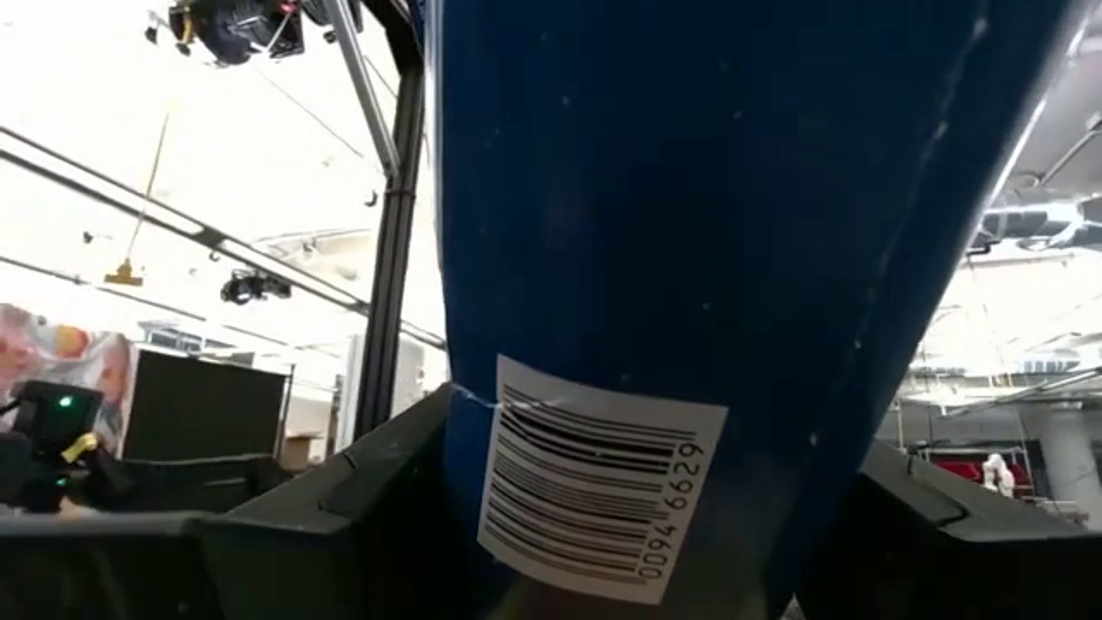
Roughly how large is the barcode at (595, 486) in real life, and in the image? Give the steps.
Actual size ~ 2.5 cm
Edge pixels: (487, 462), (695, 509)
Apparent size = sqrt((695 - 487)**2 + (509 - 462)**2) = 213 px
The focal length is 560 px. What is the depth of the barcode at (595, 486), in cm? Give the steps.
Distance from the camera = focal length * actual size / apparent size = 560 * 2.5 / 213 = 6.6 cm
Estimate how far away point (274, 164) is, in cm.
285.2
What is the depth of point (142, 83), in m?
2.296
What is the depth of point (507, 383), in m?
0.063
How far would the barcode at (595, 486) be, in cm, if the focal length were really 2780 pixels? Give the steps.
Distance from the camera = focal length * actual size / apparent size = 2780 * 2.5 / 213 = 32.6 cm
